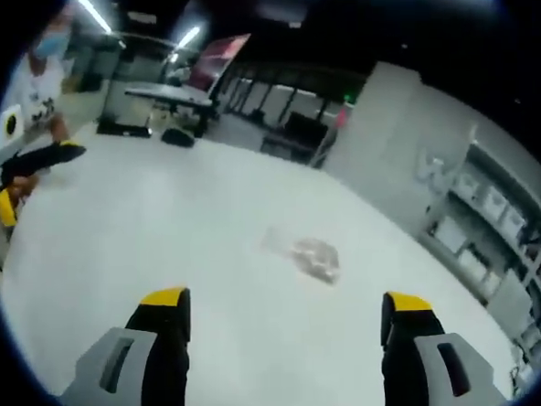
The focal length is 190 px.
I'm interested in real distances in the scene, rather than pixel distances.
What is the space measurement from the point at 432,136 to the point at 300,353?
9.584 feet

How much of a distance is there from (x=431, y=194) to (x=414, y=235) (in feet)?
1.957

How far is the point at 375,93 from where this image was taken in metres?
2.201

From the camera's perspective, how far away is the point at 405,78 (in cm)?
184.8

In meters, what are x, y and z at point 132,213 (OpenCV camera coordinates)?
(-0.177, 0.013, 0.203)

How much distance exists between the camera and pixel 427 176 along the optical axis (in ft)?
6.282

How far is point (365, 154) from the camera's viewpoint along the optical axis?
7.808 ft

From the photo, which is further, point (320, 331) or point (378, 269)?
point (378, 269)

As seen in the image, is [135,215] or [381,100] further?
[381,100]

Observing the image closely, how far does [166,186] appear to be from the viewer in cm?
28.9

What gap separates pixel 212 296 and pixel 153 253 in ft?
0.253

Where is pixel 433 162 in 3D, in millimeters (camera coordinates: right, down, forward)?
(2138, -548, 1840)

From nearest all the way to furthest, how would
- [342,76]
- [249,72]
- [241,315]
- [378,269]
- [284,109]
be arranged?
[241,315] → [378,269] → [342,76] → [284,109] → [249,72]

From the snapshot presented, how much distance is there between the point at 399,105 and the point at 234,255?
2902 mm

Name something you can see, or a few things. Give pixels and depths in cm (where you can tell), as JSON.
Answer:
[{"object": "small clear resealable bag", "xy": [306, 251]}, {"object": "white table", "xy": [158, 215], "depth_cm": 22.5}]

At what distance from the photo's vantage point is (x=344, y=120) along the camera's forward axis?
2524mm

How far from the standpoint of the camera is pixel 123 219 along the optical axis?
0.186 m

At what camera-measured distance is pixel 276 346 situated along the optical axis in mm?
142
